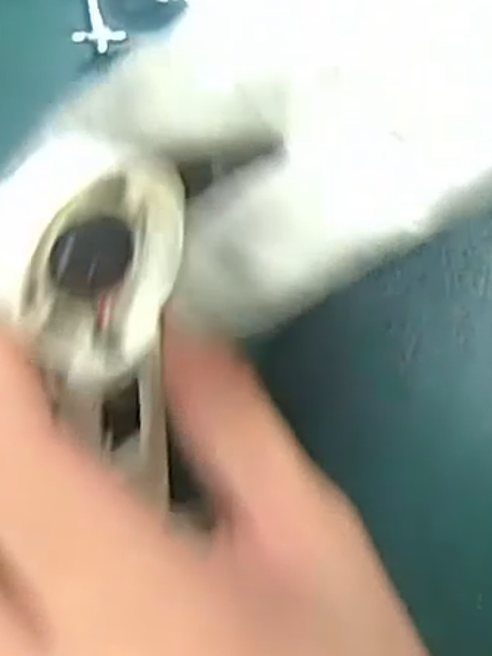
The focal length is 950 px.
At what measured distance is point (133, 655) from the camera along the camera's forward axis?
0.141 metres

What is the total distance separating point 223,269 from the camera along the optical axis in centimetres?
16.9

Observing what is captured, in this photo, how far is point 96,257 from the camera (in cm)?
17.3

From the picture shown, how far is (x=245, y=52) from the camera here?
0.661ft

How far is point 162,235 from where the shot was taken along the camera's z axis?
7.41 inches

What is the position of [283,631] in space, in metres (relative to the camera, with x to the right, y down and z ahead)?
(0.005, 0.047, 0.159)

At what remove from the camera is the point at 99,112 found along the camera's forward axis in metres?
0.184

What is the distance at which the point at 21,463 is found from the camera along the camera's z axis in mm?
156

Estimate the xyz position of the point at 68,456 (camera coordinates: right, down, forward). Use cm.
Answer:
(-2.9, 2.1, 15.8)

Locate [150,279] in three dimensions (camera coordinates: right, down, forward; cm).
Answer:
(-1.9, -1.0, 18.7)

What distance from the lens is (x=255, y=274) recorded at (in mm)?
172

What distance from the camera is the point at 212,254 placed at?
0.169 meters
